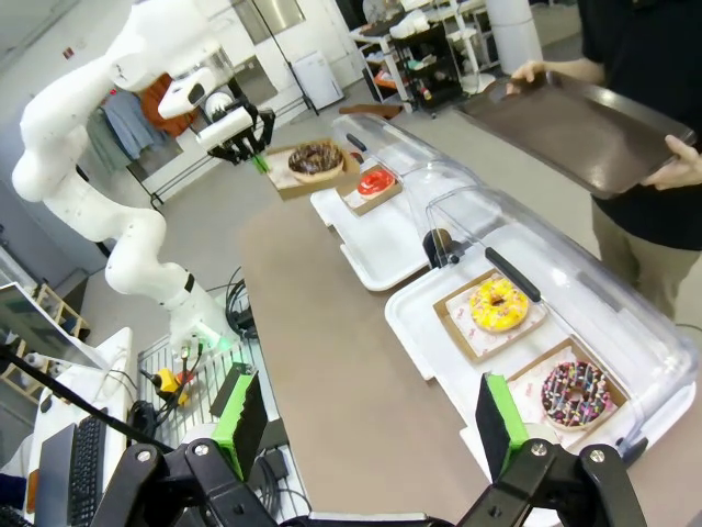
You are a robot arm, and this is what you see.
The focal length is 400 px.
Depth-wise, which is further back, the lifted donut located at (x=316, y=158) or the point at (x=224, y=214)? The point at (x=224, y=214)
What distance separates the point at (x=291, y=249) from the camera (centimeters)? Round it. Around 96 cm
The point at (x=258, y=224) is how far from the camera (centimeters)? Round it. Around 111 cm
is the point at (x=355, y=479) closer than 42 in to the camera Yes
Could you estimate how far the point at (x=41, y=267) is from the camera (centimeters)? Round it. Around 357 cm
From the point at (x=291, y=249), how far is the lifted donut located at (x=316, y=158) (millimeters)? Around 364 mm
